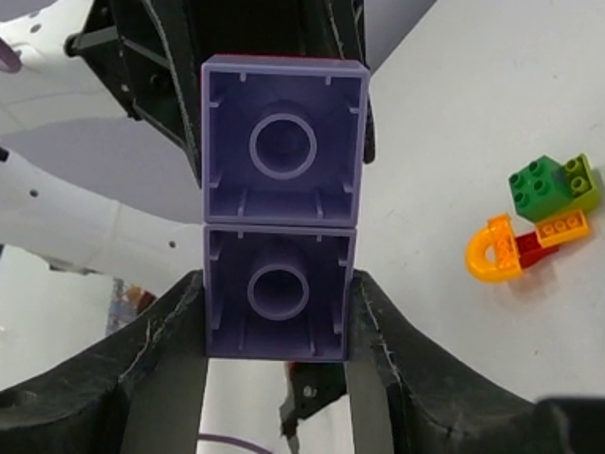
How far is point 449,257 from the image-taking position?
1.697 feet

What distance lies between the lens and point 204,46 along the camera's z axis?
0.689 ft

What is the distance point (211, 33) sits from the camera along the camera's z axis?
0.21 metres

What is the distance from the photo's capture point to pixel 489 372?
442 millimetres

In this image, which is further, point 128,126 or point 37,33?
point 128,126

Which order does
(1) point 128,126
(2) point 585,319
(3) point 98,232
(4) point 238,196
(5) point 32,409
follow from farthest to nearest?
(1) point 128,126 → (3) point 98,232 → (2) point 585,319 → (4) point 238,196 → (5) point 32,409

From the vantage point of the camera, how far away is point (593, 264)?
0.40 meters

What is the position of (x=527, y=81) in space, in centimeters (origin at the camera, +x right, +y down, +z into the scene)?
(18.6, -12.1, 50.9)

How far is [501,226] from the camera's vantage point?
44.1 centimetres

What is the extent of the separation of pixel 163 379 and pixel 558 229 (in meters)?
0.37

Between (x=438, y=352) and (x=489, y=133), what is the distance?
0.47 metres

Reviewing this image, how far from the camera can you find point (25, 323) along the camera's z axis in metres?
2.49

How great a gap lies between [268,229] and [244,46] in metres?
0.11

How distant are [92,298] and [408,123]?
7.578 feet

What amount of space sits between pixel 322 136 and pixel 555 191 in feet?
1.03

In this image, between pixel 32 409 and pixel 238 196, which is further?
pixel 238 196

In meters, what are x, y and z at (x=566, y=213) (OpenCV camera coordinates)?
(0.177, -0.009, 0.414)

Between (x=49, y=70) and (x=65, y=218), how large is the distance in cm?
18.8

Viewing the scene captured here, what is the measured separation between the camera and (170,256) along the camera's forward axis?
0.54 metres

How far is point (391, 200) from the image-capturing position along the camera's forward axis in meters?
0.62

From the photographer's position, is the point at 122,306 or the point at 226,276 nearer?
the point at 226,276

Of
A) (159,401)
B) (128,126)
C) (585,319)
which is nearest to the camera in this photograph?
(159,401)

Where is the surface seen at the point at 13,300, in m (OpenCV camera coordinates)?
(-1.182, 0.298, 2.527)
